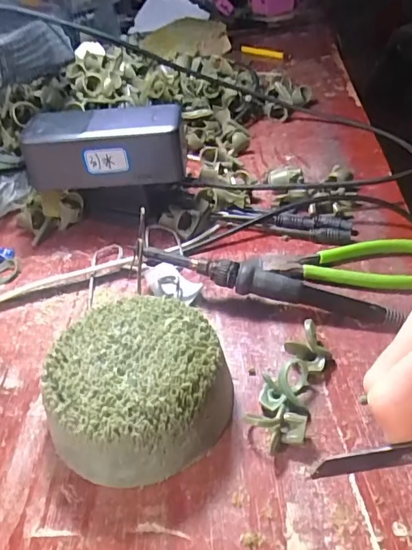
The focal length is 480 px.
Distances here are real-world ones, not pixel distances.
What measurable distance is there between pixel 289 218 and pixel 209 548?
0.875 ft

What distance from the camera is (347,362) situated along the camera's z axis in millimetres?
309

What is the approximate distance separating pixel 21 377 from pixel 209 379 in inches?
5.58

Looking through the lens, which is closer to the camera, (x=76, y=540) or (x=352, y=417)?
(x=76, y=540)

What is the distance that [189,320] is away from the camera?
0.934ft

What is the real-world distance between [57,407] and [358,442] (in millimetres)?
168

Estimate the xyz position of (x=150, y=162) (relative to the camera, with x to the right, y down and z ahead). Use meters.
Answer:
(-0.045, -0.091, 0.384)

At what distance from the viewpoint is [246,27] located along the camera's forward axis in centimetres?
86.0

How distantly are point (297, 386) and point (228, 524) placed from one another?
91 mm

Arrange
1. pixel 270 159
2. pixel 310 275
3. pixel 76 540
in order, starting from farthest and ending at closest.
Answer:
pixel 270 159 > pixel 310 275 > pixel 76 540

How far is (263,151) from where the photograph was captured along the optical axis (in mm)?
540

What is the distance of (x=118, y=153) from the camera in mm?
380

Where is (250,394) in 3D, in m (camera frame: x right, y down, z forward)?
(0.028, 0.074, 0.296)

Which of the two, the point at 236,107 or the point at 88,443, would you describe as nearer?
the point at 88,443

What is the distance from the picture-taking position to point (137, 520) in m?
0.24

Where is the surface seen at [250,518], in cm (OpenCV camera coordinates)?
(2.2, 12.3, 23.9)

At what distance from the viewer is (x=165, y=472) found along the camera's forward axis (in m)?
0.26

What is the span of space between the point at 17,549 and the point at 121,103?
1.410 feet

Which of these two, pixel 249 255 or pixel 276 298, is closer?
pixel 276 298

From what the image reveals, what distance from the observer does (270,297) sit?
1.113ft

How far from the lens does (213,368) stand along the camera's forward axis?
262 millimetres

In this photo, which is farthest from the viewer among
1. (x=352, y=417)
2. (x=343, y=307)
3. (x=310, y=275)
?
(x=310, y=275)
